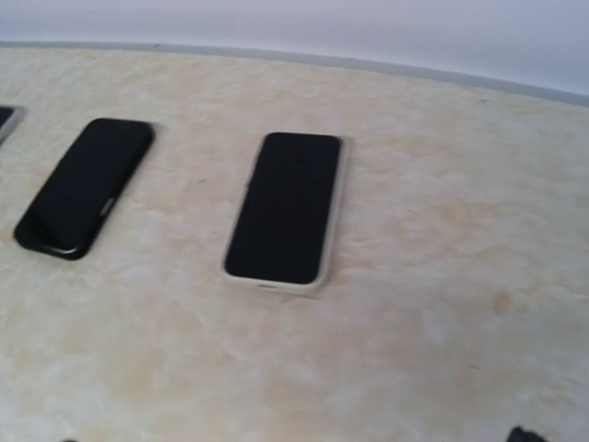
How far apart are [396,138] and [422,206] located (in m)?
0.078

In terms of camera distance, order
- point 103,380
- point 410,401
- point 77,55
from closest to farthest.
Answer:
point 410,401, point 103,380, point 77,55

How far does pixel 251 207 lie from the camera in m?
0.355

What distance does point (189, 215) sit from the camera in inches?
14.60

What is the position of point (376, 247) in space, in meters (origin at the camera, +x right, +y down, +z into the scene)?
(0.064, 0.019, 0.340)

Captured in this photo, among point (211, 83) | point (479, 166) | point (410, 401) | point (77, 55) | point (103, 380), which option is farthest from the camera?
point (77, 55)

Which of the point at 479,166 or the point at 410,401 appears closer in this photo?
the point at 410,401

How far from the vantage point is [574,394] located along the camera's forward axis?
0.857 ft

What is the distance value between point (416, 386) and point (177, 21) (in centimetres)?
47.1

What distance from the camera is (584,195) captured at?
0.353 metres

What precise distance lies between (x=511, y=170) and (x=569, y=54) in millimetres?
165

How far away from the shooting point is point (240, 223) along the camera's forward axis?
0.347 meters

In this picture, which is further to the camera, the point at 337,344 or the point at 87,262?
the point at 87,262

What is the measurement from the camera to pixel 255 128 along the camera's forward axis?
426mm

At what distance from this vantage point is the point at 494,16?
1.360 ft

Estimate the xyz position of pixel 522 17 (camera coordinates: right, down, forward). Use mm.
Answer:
(225, -198, 406)

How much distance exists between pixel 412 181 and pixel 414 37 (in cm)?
18.3

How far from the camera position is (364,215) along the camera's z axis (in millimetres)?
358

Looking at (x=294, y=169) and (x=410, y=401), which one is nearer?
(x=410, y=401)

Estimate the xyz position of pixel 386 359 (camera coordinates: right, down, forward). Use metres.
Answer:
(0.061, 0.088, 0.289)

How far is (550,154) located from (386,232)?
0.579 ft

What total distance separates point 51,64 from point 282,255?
1.383 feet

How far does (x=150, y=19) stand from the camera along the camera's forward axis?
20.89 inches
